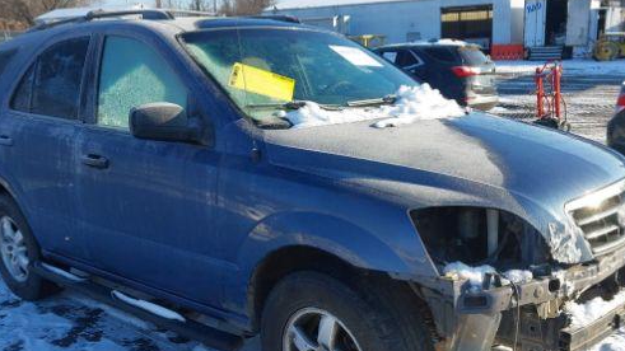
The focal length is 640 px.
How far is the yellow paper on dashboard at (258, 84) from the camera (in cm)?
343.6
